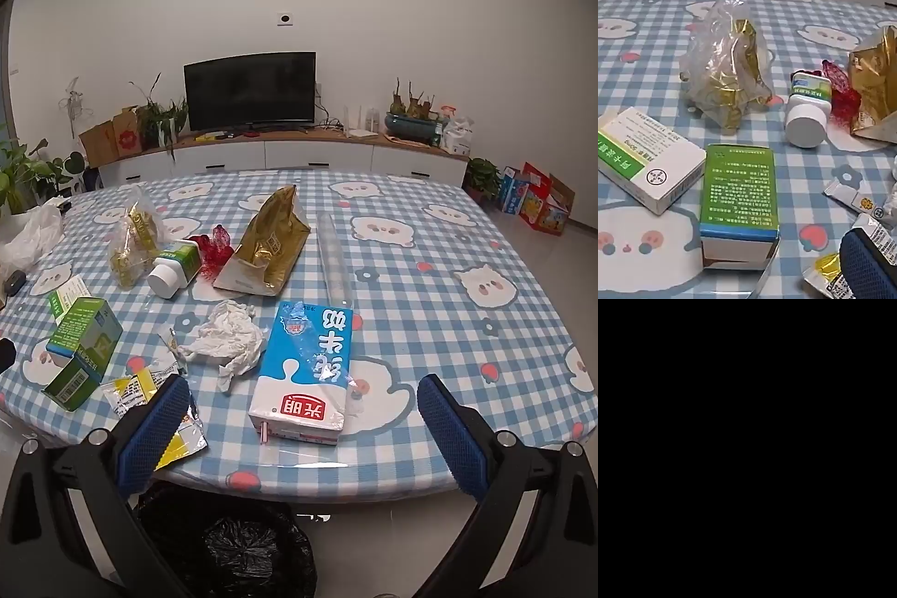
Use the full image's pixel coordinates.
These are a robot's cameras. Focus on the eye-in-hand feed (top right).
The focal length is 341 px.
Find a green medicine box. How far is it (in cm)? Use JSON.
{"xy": [741, 201], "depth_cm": 20.5}
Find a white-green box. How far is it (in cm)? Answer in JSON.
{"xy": [641, 162], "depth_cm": 26.3}
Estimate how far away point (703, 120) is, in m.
0.334
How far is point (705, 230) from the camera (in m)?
0.189
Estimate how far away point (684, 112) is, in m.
0.341
